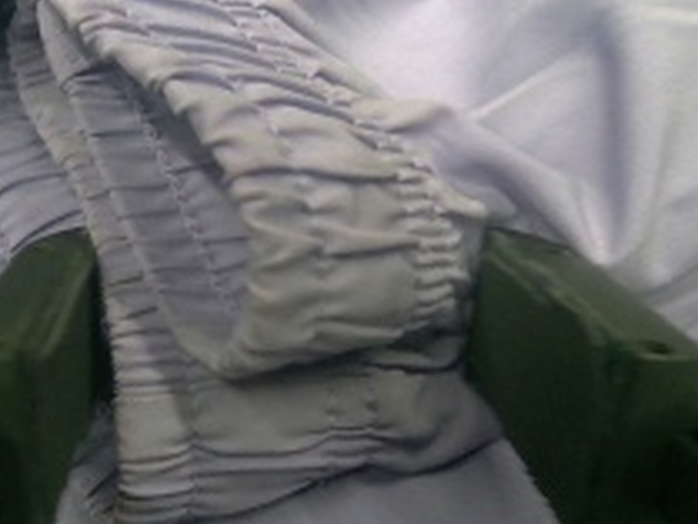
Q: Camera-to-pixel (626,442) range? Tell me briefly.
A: I'd say 77 mm.
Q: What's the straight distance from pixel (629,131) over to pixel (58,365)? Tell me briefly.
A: Looks like 96 mm.
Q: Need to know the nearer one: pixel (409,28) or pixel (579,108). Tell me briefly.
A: That's pixel (579,108).
